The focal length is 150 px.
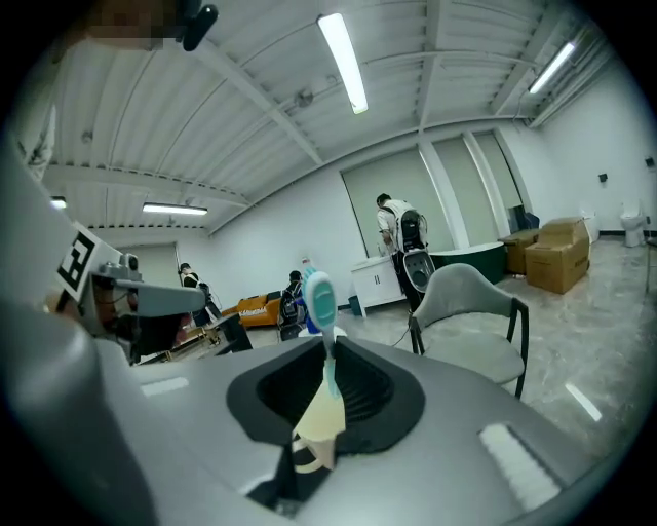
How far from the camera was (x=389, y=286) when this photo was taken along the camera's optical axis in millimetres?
2074

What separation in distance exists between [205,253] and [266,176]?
9.684 ft

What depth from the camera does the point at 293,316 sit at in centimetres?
170.9

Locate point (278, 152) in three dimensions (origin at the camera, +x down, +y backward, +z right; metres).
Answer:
(-1.763, -2.170, -0.836)

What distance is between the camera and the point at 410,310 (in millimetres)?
1886

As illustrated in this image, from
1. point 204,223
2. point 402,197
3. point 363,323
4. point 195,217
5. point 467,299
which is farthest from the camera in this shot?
point 204,223

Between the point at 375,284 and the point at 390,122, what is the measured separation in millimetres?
2659

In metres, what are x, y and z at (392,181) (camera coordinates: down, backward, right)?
(-1.424, -2.507, 1.129)

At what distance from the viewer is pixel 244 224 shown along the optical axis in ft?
11.474

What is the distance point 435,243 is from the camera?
7.810 feet

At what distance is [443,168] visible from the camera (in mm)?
2043

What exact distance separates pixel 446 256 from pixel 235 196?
12.766 feet

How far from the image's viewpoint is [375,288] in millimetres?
2145

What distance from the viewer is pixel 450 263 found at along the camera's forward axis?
5.541 ft

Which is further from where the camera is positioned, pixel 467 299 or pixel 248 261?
pixel 248 261

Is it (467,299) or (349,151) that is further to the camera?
(349,151)

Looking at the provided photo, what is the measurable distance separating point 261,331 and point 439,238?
12.188ft

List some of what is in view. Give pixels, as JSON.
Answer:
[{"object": "cup", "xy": [314, 430]}]
